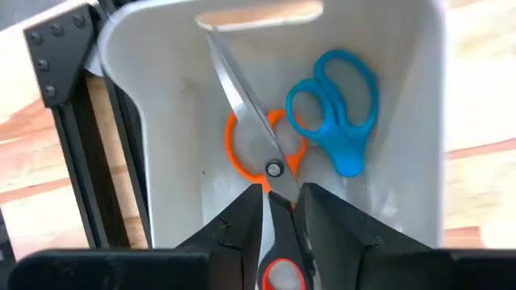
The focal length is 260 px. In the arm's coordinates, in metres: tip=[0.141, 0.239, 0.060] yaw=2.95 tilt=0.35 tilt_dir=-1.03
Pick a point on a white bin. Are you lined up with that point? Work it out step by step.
White bin: at (162, 121)
Spot straight below the gripper: (300, 165)
Offset right in the picture ≈ -0.078 m
Offset up in the picture ≈ 0.031 m
Picture right, in the arm's axes = (cos(yaw), sin(yaw)) = (cos(2.95), sin(2.95)) = (-0.982, 0.190)
Picture up, in the arm's axes = (-sin(yaw), cos(yaw)) = (-0.190, -0.982)
Move = offset right × picture right + offset up × picture up = -0.078 × (-0.982, 0.190) + 0.031 × (-0.190, -0.982) = (0.071, -0.045) m
Target = tip + move = (0.141, 0.239) + (0.071, -0.045) = (0.212, 0.194) m
Length of the move = √(0.071² + (-0.045)²) = 0.084 m
Lined up (within 0.02 m)? 0.084 ≥ 0.02, so no
